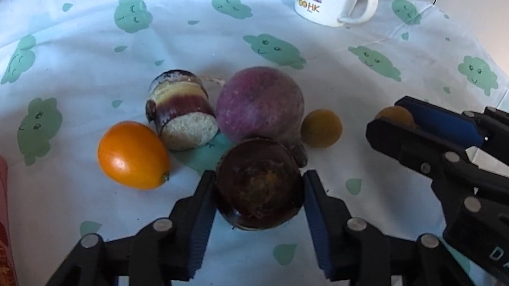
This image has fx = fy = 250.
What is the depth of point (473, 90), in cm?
24.1
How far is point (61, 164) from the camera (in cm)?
12.1
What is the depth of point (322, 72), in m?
0.223
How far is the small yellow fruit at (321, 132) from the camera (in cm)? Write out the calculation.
True size ≈ 2.5 cm
Endpoints: (321, 109), (321, 148)
Apparent size = 148 - 109 = 39 px
Depth = focal length × true size / apparent size = 250 × 2.5 / 39 = 16.0 cm
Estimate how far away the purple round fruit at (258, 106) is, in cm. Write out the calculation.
True size ≈ 4.6 cm
Endpoints: (218, 97), (303, 117)
Apparent size = √((303 - 218)² + (117 - 97)²) = 87 px
Depth = focal length × true size / apparent size = 250 × 4.6 / 87 = 13.2 cm
